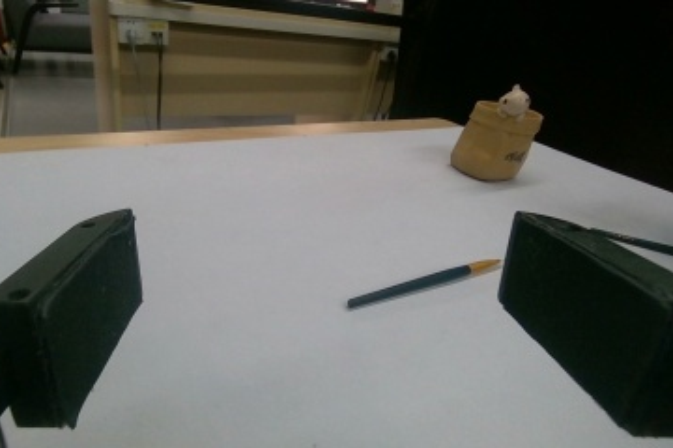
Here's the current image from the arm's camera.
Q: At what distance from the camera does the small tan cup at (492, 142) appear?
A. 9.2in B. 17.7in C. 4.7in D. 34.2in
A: B
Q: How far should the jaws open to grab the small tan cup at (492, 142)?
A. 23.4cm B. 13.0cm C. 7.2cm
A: C
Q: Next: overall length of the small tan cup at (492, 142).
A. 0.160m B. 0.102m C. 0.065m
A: B
